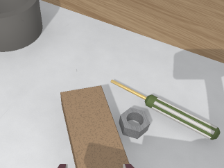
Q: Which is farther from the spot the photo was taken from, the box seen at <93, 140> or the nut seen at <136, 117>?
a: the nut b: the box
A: a: the nut
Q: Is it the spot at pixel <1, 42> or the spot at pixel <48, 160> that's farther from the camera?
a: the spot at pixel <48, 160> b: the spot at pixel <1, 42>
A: b: the spot at pixel <1, 42>
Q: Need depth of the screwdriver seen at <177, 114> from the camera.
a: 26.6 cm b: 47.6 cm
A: a: 26.6 cm
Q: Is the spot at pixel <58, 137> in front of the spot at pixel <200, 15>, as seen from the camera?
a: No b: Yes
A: b: Yes
